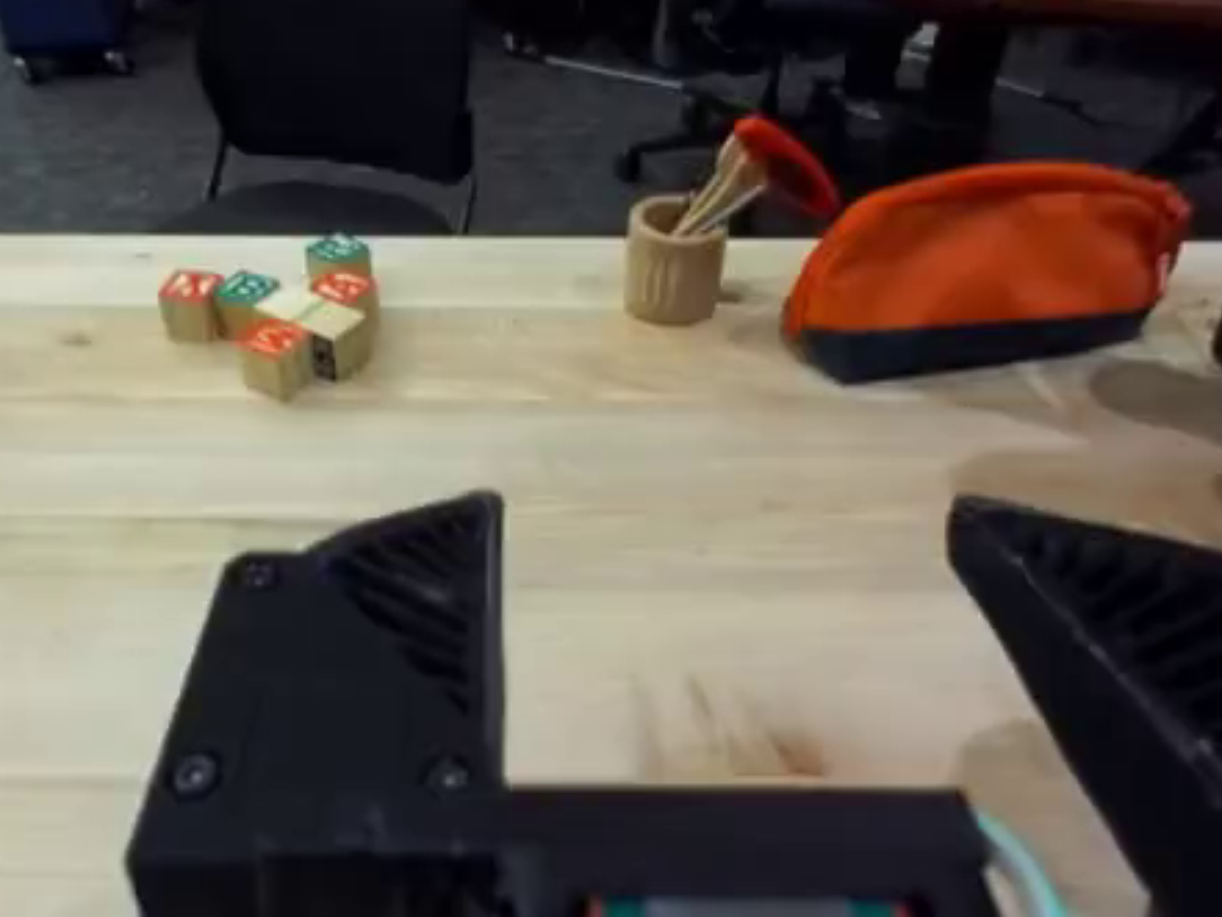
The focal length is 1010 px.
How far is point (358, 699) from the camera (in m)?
0.12
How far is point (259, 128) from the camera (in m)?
1.68
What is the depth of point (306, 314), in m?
0.57
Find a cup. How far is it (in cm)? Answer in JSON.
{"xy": [669, 264], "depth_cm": 59.2}
